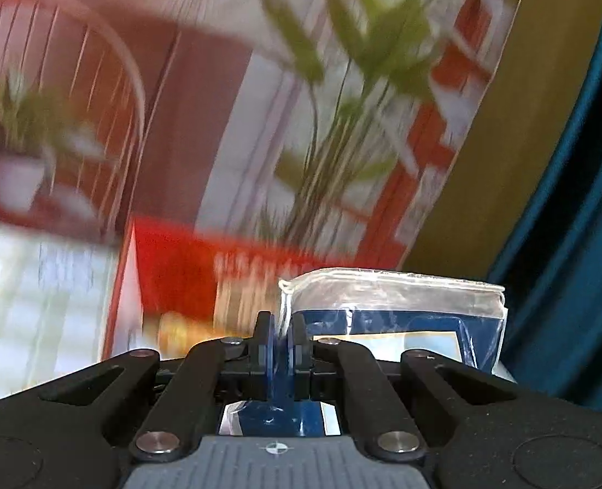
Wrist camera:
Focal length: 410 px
**Question:** From the viewpoint of this shot, is the spot at (113,417) under 10 cm away? Write 1 for yes and 0 for no.
**Answer:** 1

**Question:** What is the distance between the camera and the spot at (230,63)? No need to be exact.
**Answer:** From where the picture was taken, the spot at (230,63) is about 51 cm away.

**Question:** Does the spot at (7,240) lie beyond 70 cm of the camera? Write 1 for yes and 0 for no.
**Answer:** 0

**Question:** Depth-wise, the spot at (109,125) or the spot at (453,154): which comes first?
**Answer:** Comparing the spot at (109,125) with the spot at (453,154), the nearer to the camera is the spot at (109,125).

**Question:** how far is it the spot at (230,63) to the spot at (10,163)
No need to be exact.
**Answer:** The actual distance between the spot at (230,63) and the spot at (10,163) is close to 37 cm.

**Question:** Estimate the true distance between the spot at (113,417) and the spot at (203,440). No need to be exact.
**Answer:** A string stretched from the spot at (113,417) to the spot at (203,440) would measure 2 cm.

**Question:** I'd like to know how much farther the spot at (10,163) is than the spot at (203,440) from where the camera is. No need to be exact.
**Answer:** Measured from the camera, the spot at (10,163) sits behind the spot at (203,440) by 44 cm.

